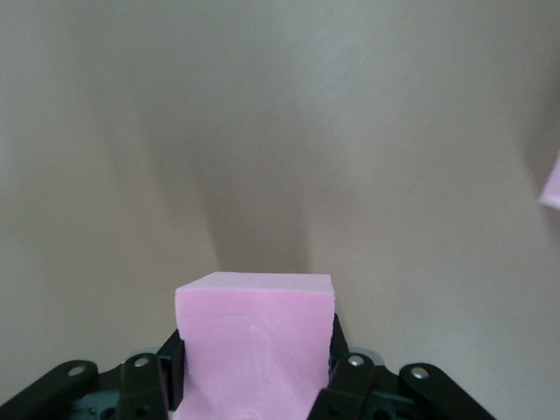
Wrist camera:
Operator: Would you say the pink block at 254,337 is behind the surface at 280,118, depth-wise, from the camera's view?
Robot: No.
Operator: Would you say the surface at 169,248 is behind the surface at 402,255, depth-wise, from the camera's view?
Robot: Yes.
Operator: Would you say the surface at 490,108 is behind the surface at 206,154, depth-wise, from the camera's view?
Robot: No.
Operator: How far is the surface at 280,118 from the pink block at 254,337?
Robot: 169 millimeters.
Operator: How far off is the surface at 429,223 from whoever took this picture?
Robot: 229 millimeters.
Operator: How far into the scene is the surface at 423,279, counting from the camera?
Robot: 230 millimeters.
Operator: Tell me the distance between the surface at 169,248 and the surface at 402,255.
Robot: 177 millimeters.
